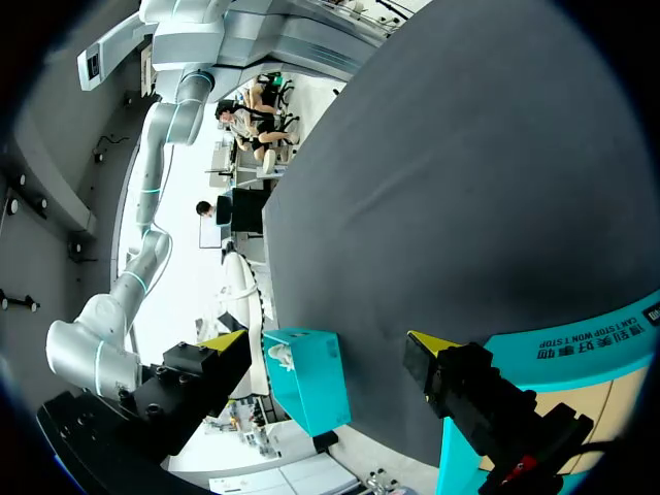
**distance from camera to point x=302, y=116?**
2.580 meters

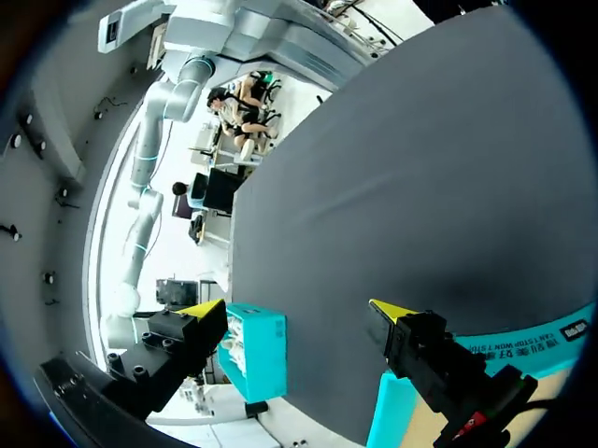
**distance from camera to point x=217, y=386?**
1.957 meters

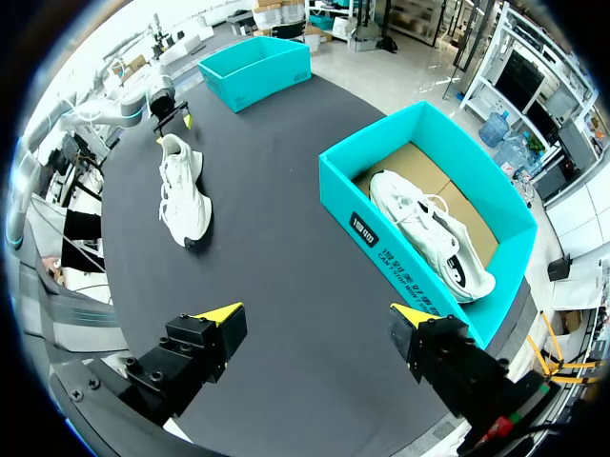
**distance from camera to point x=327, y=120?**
0.470 meters

